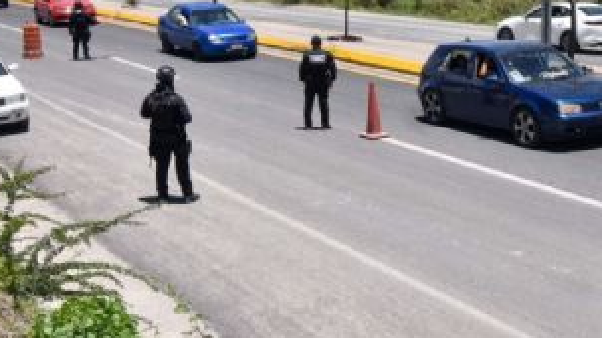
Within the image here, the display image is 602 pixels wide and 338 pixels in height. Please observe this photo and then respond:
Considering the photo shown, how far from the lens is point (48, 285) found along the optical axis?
8460mm

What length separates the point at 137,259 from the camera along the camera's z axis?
395 inches

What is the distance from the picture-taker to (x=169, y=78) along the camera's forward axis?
11417 mm

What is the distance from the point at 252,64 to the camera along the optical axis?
25.4 metres

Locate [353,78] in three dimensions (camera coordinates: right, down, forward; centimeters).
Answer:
(126, -218, 2255)

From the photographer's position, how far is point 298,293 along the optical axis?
8.79 meters

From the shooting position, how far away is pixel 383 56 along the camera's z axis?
25.5 metres

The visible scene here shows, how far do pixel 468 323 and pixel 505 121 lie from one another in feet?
24.0

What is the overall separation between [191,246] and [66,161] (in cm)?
513

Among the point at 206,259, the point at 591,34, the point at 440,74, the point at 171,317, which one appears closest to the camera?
the point at 171,317

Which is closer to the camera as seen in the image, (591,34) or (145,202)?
(145,202)

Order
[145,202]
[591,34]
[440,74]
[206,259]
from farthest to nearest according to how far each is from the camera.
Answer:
[591,34]
[440,74]
[145,202]
[206,259]

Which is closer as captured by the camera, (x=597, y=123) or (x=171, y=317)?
(x=171, y=317)

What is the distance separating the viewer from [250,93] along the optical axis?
2048 cm

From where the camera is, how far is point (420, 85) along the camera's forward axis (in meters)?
16.8

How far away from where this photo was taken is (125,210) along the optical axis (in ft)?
38.8

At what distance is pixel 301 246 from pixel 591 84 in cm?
669

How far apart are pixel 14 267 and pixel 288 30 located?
27.3 metres

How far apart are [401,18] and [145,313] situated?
115 ft

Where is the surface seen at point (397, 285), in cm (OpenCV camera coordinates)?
(89, 108, 886)

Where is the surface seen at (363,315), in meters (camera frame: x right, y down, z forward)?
(0.54, 1.25, 8.20)

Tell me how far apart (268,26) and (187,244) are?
1085 inches

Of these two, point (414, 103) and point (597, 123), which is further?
point (414, 103)
